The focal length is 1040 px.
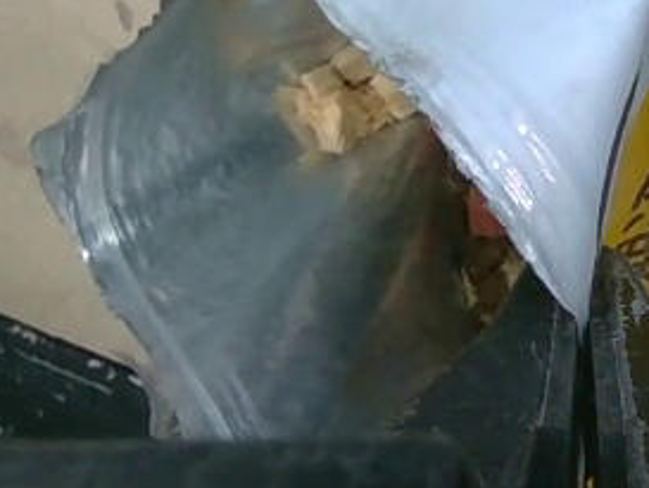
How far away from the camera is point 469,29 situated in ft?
0.402

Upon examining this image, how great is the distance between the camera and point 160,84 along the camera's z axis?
0.624 ft

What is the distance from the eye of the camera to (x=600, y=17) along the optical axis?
120 mm

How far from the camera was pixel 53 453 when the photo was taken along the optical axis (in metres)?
0.038

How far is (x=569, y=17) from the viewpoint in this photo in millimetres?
121

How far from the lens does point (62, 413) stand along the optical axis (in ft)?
1.611
